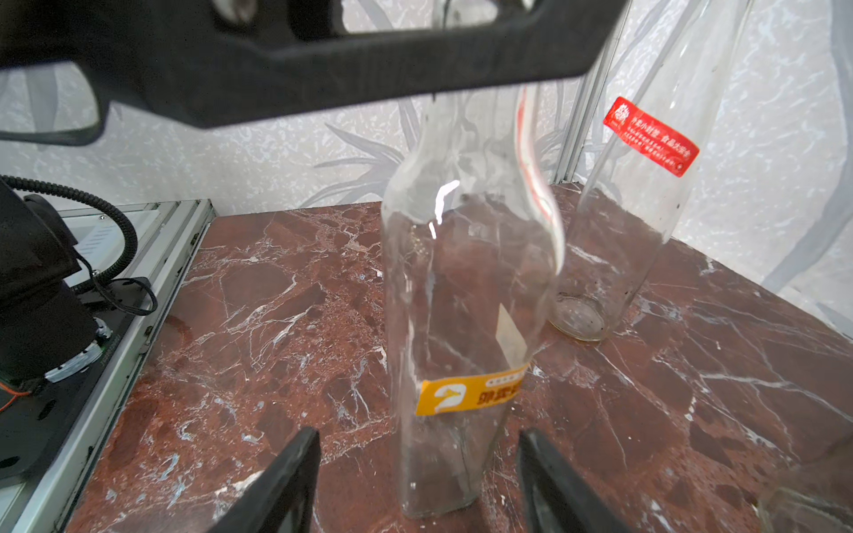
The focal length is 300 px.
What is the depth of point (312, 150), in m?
0.529
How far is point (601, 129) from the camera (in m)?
0.601
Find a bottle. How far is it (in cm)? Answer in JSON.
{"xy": [638, 185], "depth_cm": 22.5}
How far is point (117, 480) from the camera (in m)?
0.200
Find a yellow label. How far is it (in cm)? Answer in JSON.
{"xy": [451, 395], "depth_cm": 10.6}
